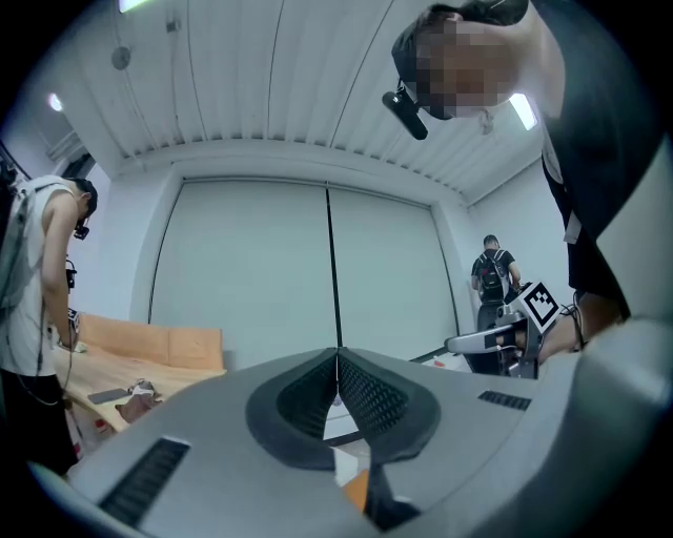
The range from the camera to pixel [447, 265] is 2.05 m.
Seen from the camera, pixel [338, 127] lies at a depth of 1.37 m.
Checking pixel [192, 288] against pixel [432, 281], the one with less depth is pixel [192, 288].
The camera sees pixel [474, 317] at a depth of 1.62 m.
